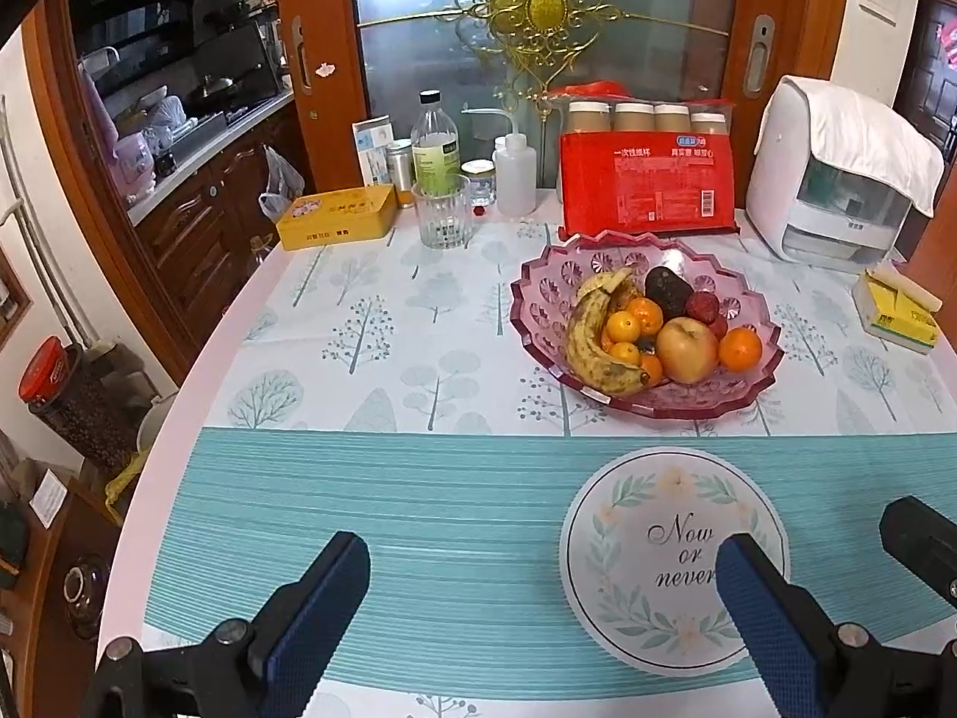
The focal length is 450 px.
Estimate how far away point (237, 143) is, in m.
1.216
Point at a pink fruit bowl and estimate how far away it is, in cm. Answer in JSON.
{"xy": [546, 288], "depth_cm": 46.7}
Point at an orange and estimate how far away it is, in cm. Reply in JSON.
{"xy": [742, 345], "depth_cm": 38.9}
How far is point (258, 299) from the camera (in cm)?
53.8
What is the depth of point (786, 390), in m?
0.453
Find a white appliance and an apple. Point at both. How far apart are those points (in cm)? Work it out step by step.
White appliance: pixel (840, 169), depth: about 44.1 cm
Apple: pixel (685, 345), depth: about 40.7 cm
Offset in the image plane: about 37.8 cm
Depth offset = 44.1 - 40.7 = 3.4 cm
Total distance = sqrt(offset in the image plane^2 + depth offset^2) = sqrt(37.8^2 + 3.4^2) = 38.0 cm
